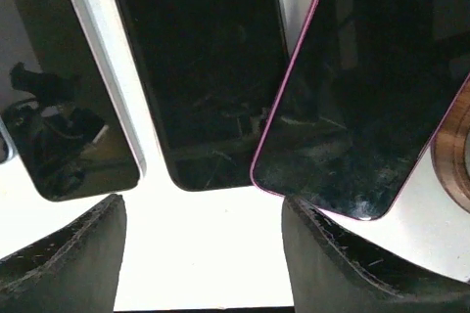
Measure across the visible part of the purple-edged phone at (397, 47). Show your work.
Actual size: about 6.8 cm
Edges: (319, 1), (460, 85)
Apparent size = sqrt((460 - 319)^2 + (85 - 1)^2) = 164 px
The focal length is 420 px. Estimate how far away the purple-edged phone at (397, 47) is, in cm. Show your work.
Depth = focal length * actual size / apparent size = 420 * 6.8 / 164 = 17.4 cm
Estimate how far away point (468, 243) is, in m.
0.21
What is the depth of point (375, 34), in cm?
17.2
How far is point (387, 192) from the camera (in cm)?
19.9
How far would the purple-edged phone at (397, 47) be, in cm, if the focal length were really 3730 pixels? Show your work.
Depth = focal length * actual size / apparent size = 3730 * 6.8 / 164 = 154.7 cm
